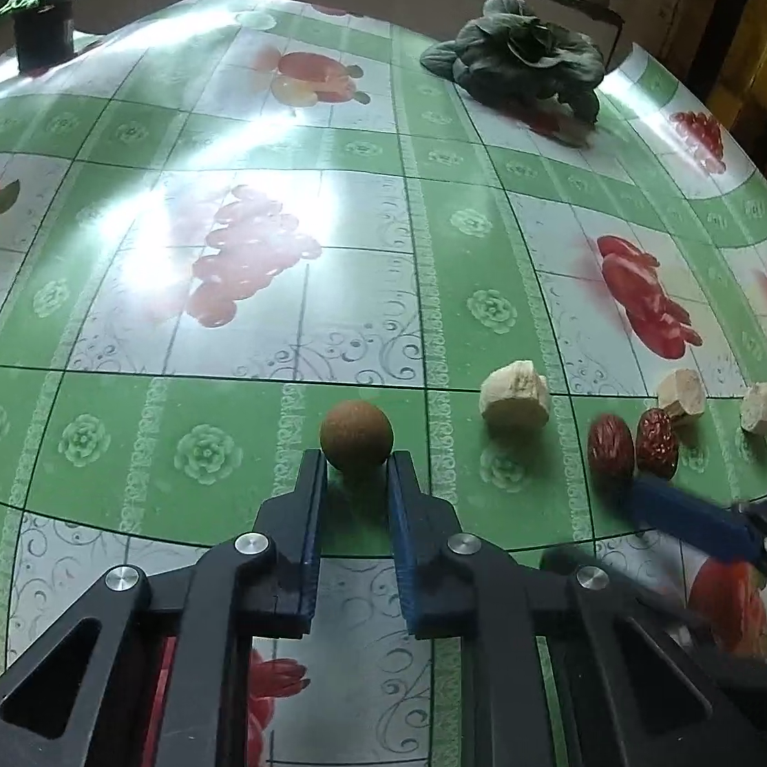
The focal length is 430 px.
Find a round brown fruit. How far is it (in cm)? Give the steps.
Pixel: (357, 433)
Edge pixels: (332, 408), (379, 466)
Size in pixels = √((379 - 332)² + (466 - 408)²) = 75 px
True size ≈ 2.2 cm
Depth = focal length · true size / size in pixels = 430 · 2.2 / 75 = 12.6 cm
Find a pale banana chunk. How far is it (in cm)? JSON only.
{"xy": [516, 395], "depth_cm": 12.9}
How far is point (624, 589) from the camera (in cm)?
6.1
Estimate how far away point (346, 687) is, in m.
0.10
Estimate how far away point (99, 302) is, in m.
0.16
